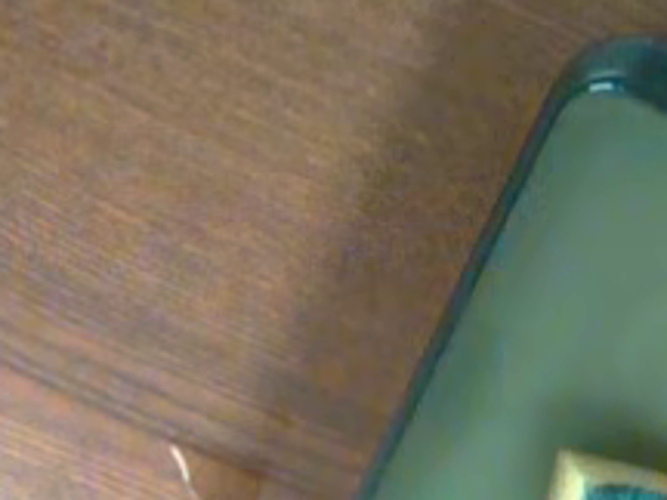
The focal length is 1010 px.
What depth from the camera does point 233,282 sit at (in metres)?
0.324

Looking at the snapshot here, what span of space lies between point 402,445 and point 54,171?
0.137 meters

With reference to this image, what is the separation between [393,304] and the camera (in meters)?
0.321

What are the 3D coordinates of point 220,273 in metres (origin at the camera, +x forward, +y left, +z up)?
(0.324, 0.034, -0.008)

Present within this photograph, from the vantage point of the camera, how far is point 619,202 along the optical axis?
314mm

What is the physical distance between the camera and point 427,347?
31.9 cm

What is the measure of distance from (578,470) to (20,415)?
173 mm

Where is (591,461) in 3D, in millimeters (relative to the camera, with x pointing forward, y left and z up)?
(308, -82, -67)

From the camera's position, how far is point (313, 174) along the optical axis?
32.3 centimetres

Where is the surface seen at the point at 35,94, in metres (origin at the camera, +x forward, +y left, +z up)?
(0.328, 0.089, 0.047)

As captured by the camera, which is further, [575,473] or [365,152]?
[365,152]

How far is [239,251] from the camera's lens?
0.324 meters

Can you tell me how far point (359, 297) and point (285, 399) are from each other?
0.130ft

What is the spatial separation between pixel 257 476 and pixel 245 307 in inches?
2.11

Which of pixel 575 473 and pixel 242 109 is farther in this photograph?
pixel 242 109

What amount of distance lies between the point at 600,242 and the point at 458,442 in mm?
79

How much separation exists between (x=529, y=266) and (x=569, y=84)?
0.060 meters

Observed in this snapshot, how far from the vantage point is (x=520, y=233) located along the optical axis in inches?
12.42

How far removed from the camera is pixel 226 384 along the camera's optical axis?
324 mm

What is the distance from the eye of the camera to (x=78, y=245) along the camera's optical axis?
327 millimetres
